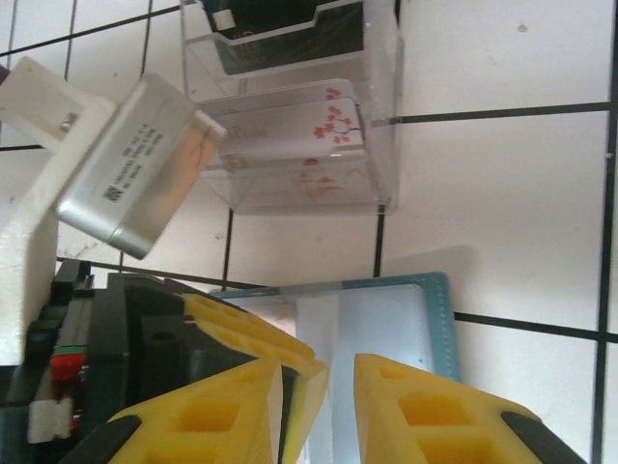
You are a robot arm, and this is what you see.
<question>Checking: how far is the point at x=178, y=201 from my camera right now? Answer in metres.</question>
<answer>It's roughly 0.096 m from the lens.</answer>
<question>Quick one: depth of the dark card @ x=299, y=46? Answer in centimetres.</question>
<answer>The camera is 18.8 cm from the dark card @ x=299, y=46.</answer>
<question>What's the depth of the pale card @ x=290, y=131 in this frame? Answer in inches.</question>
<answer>7.5 in, roughly.</answer>
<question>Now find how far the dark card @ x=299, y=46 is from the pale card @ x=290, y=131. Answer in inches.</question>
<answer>I'd say 1.7 in.</answer>
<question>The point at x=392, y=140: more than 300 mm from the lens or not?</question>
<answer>no</answer>
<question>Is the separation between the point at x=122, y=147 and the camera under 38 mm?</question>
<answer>no</answer>
